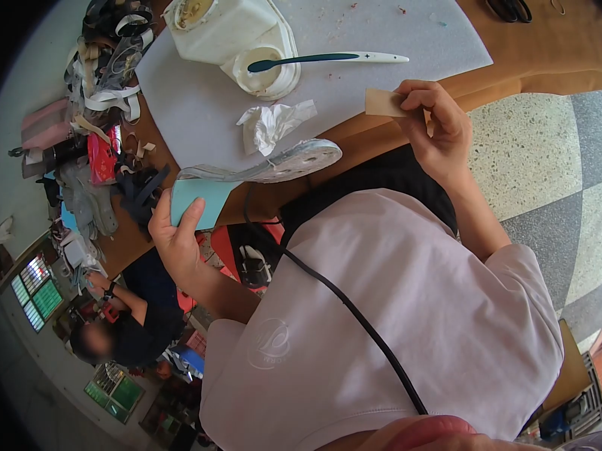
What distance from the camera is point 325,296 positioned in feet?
0.606

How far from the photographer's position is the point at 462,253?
0.177 metres

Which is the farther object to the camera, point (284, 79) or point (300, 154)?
point (284, 79)

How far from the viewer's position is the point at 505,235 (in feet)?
0.819

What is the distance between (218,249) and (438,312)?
0.739 m

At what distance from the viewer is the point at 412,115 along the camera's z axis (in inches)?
7.34

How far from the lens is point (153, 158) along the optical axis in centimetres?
39.4

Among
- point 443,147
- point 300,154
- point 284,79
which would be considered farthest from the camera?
point 284,79

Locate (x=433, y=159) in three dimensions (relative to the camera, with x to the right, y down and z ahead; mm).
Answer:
(120, -62, 181)

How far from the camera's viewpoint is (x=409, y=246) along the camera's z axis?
7.22 inches

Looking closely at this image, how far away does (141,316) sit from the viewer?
83.4 cm

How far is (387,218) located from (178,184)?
200mm

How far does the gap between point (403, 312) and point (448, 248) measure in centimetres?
7.9

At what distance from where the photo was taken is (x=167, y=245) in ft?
0.712

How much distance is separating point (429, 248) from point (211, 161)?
31.4cm

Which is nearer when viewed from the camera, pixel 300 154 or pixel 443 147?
pixel 300 154

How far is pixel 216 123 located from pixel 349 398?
0.366 m

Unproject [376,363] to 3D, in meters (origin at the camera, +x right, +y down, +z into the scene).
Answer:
(0.048, 0.092, 0.129)

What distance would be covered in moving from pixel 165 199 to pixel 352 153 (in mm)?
282

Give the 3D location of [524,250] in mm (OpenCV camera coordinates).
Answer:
(254, 25, 171)

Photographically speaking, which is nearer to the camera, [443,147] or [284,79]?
[443,147]

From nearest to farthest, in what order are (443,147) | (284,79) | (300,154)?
(300,154), (443,147), (284,79)

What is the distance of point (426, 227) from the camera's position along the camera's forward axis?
19.6 cm
